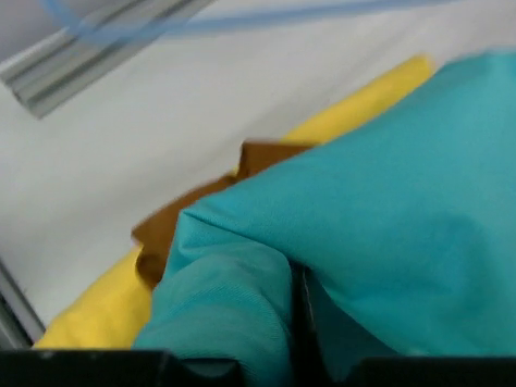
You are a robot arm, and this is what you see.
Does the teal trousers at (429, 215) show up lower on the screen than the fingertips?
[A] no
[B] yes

[A] no

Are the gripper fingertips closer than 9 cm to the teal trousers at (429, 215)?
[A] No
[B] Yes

[B] Yes

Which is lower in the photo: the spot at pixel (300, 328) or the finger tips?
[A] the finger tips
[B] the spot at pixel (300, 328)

[B] the spot at pixel (300, 328)

